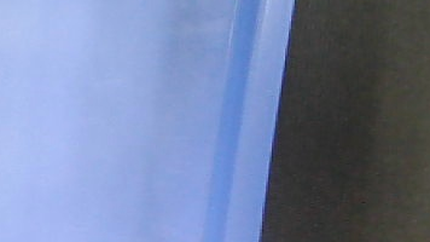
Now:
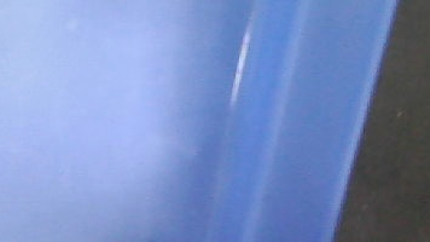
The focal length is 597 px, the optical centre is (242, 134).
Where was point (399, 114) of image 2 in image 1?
[294, 226]
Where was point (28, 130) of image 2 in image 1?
out of view
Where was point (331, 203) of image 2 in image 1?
moved
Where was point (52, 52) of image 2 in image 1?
out of view
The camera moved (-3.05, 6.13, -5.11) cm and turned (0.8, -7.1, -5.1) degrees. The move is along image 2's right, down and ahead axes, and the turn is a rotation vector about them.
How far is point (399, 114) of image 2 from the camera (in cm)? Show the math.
Match in image 1: (294, 226)
Lens distortion: small
With the camera's turn undone = (294, 226) rotated by (-0.8, 7.1, 5.1) degrees = (361, 244)
Parallax in y = 244 - 114 = 130 px
Pixels from centre = 244 - 134 = 110 px
Depth = (focal length * move down - pixels from centre * move ahead) / parallax = (597 * 6.13 - 110 * (-5.11)) / 130 = (3659.61 - (-562.1)) / 130 = 4221.71 / 130 = 32.5 cm
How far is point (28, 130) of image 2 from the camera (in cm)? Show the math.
Match in image 1: out of view, so can't triangulate
Depth by eye: about 13.9 cm
